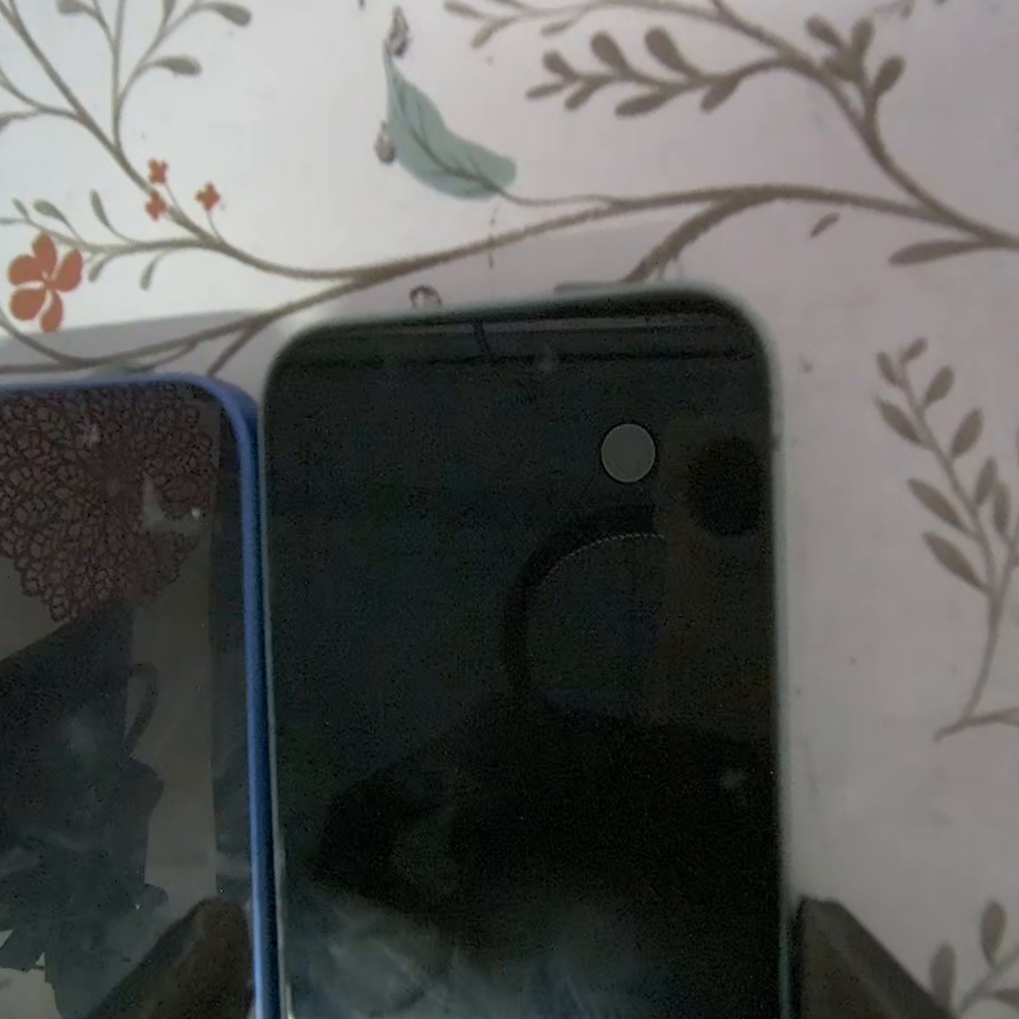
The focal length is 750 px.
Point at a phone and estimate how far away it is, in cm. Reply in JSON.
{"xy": [523, 574], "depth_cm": 9.8}
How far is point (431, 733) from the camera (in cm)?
10.2
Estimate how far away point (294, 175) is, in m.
0.116
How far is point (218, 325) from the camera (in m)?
0.120
